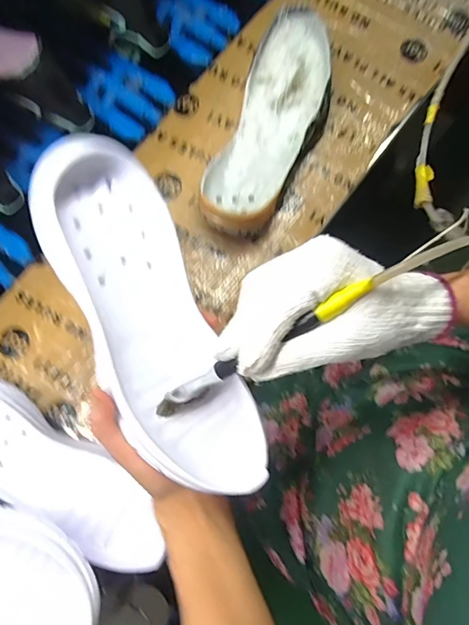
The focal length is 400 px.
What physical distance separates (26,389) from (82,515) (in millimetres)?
142

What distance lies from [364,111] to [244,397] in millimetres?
382

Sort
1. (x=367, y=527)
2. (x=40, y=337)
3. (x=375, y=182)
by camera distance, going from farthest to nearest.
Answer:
(x=375, y=182), (x=40, y=337), (x=367, y=527)

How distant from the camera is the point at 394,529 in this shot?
34.9cm

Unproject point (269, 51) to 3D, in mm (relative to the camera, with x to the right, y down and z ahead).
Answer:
(39, -296, 452)

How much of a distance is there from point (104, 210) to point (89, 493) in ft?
0.936

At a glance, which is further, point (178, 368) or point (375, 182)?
point (375, 182)

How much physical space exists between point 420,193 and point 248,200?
19.4 cm

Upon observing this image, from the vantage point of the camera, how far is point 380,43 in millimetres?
497

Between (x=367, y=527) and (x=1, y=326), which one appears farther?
(x=1, y=326)

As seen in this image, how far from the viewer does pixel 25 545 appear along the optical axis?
13.70 inches

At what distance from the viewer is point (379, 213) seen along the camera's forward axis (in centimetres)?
117.6

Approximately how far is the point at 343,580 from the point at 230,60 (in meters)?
0.588

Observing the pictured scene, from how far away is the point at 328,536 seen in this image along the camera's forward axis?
40.8cm

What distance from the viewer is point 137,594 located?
0.472m

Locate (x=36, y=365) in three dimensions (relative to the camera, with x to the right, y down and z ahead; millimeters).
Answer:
(-214, 57, 431)

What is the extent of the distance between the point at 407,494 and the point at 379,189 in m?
0.969

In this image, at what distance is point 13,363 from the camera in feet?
1.407

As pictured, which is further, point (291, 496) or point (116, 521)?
point (291, 496)

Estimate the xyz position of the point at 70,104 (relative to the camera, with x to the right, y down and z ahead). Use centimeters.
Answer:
(-19.0, -24.1, 46.1)

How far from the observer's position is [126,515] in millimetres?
391

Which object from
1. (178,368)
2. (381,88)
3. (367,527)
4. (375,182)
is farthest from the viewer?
(375,182)

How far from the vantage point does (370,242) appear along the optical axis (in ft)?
3.992
